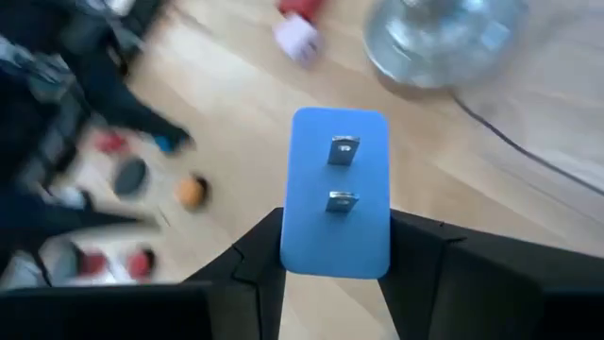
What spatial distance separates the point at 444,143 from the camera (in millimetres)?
275

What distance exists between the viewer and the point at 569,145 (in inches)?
9.15

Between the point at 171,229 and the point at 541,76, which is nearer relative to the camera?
the point at 541,76

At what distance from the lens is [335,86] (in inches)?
13.40

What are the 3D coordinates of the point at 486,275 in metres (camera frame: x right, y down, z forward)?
(0.030, 0.017, 0.049)

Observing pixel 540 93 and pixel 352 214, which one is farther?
pixel 540 93

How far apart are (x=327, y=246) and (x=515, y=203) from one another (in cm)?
23.1

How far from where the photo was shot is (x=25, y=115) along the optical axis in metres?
0.176

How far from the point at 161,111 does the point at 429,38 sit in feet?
1.280

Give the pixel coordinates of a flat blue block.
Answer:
(337, 192)

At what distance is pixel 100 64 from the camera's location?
0.196m

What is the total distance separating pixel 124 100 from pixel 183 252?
0.237 metres

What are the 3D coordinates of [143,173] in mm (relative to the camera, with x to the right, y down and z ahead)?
(-157, 4, 304)

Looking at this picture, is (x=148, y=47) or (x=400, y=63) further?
(x=148, y=47)

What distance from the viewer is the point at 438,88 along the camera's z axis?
0.945 feet

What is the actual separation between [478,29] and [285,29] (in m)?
0.205

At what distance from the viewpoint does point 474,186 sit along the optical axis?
255mm

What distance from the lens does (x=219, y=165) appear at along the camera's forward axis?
1.282 ft
